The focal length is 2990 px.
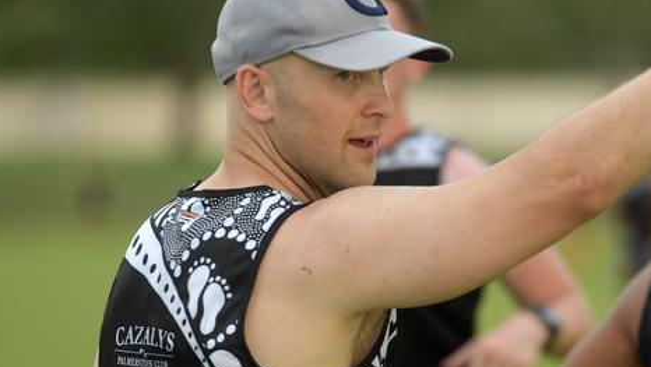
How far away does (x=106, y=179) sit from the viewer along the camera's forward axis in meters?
79.5

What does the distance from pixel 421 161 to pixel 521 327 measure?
897mm

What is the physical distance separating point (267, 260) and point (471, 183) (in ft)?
1.66

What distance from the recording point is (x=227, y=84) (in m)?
6.49

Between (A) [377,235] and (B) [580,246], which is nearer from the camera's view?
(A) [377,235]

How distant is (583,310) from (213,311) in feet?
15.9

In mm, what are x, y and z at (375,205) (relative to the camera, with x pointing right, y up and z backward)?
(97, -44, -5859)

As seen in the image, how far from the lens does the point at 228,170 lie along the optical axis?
6.49 m

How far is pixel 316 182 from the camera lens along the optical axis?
6.42m

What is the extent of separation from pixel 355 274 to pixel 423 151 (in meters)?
5.07

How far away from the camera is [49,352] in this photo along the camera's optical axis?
108 ft

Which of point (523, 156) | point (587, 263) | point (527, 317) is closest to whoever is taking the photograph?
point (523, 156)

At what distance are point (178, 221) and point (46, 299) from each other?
3551 cm

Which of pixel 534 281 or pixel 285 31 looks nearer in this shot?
pixel 285 31

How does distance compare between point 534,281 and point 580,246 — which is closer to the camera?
point 534,281

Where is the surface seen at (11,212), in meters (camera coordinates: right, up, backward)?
(-7.78, -0.73, -74.27)

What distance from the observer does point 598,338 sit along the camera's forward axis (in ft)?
25.0

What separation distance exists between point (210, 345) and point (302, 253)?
28 cm

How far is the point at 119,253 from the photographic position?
55698 millimetres

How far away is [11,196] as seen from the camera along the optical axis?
77775mm

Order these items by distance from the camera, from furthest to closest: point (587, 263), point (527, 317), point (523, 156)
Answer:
point (587, 263)
point (527, 317)
point (523, 156)

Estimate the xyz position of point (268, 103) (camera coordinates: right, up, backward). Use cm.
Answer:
(-12, 17, -630)

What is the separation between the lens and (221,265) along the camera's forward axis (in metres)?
6.05
